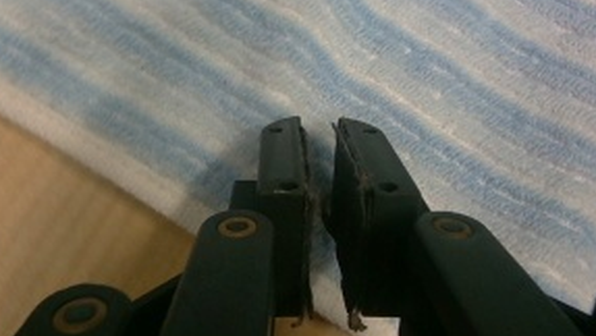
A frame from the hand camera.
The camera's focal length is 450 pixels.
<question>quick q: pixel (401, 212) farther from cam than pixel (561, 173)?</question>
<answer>No</answer>
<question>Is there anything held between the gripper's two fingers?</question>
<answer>No object is visibly held between the fingers.</answer>
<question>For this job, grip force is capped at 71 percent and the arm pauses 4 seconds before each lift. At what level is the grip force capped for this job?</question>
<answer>71 percent</answer>
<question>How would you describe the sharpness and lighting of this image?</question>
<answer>The image is somewhat soft and grainy, with dim, uneven indoor lighting.</answer>
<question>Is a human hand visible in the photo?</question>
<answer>No, none is visible.</answer>
